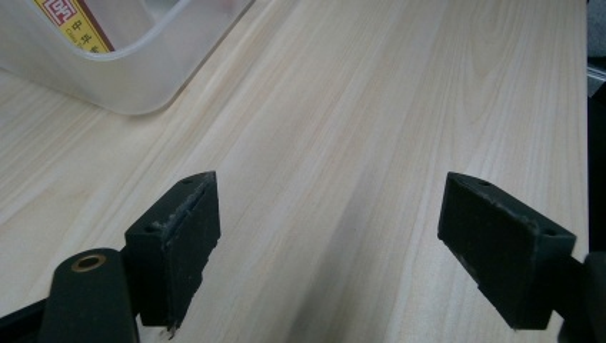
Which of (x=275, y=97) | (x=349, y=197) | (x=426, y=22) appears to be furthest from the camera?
(x=426, y=22)

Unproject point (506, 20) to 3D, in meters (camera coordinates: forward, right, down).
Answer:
(0.238, 0.158, -0.117)

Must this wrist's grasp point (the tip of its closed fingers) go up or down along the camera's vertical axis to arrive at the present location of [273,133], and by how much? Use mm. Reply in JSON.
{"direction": "up", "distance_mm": 29}

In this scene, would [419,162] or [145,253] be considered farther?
[419,162]

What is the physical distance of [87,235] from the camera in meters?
0.145

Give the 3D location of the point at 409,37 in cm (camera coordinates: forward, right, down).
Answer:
(22.2, 7.6, -9.6)

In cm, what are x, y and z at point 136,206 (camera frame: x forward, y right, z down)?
(15.3, -8.2, 1.7)

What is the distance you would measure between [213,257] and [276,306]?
0.036 m

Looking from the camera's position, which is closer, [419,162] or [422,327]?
[422,327]

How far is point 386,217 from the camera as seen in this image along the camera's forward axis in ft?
0.516

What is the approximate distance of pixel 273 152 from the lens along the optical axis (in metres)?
0.172

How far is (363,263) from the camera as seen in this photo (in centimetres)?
14.6

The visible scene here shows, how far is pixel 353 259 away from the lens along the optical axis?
147 millimetres

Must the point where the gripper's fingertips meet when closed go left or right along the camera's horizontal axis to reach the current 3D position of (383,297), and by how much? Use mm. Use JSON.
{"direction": "right", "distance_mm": 27}

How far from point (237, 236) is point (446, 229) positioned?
94 mm

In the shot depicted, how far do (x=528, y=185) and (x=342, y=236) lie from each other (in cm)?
11.0

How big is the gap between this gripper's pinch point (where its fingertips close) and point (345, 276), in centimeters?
5.1

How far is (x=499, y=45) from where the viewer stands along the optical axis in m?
0.224

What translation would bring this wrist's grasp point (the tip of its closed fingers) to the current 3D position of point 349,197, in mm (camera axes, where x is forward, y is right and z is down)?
(48, 14, 6)

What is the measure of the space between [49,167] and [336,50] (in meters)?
0.182

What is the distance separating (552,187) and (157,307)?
0.200m

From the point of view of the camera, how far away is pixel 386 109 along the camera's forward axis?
190 mm

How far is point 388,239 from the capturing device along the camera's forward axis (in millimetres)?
152

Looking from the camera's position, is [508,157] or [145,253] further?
[508,157]

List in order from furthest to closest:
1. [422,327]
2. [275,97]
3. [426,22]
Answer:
[426,22] → [275,97] → [422,327]

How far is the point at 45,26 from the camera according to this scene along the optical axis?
115 mm

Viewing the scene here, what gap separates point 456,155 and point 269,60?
13.0 cm
